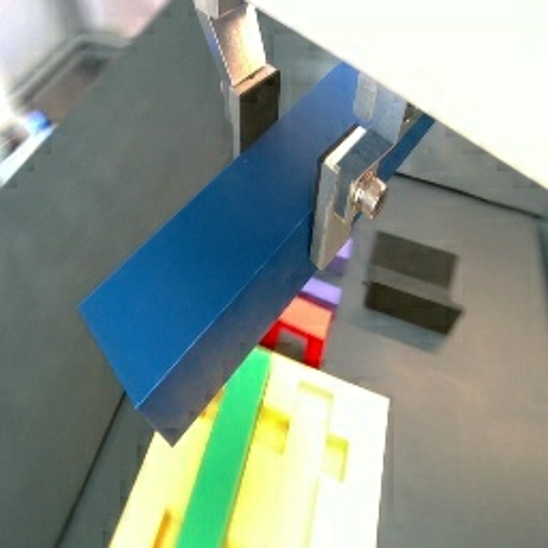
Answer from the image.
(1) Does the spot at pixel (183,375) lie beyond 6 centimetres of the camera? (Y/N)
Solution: Y
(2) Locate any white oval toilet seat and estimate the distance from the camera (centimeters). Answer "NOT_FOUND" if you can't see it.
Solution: NOT_FOUND
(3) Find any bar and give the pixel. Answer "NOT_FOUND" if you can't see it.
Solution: (236,268)
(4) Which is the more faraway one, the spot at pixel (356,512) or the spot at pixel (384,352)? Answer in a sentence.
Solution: The spot at pixel (384,352), it's more distant.
